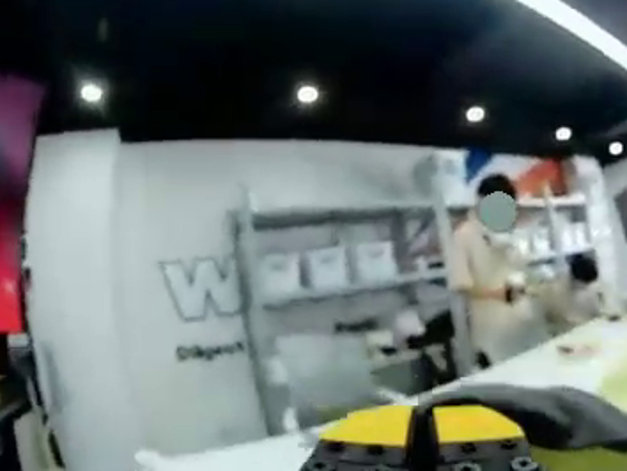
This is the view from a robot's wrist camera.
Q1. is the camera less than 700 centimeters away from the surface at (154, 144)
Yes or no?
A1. Yes.

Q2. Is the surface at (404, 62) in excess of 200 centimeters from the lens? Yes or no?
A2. Yes.

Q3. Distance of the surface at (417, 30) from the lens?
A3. 251.0 centimeters.

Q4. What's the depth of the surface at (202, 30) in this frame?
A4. 232.9 centimeters.

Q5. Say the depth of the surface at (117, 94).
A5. 271.8 centimeters.

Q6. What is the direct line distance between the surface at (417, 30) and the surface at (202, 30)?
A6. 159.9 centimeters.

